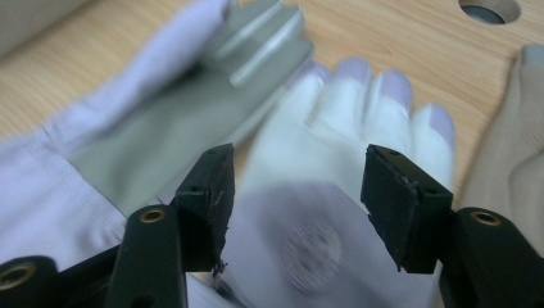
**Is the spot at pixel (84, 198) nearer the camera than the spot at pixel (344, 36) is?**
yes

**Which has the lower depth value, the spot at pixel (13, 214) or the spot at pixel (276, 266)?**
the spot at pixel (276, 266)

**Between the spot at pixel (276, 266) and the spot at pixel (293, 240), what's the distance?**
approx. 1.1 cm

